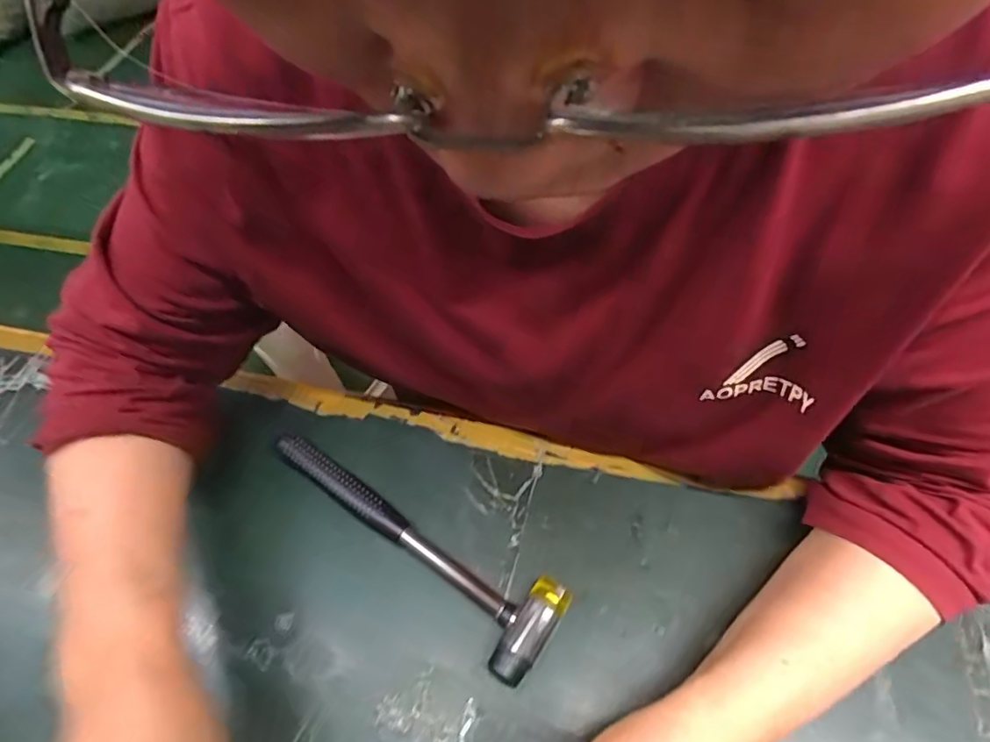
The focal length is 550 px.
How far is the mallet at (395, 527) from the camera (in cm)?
37.1
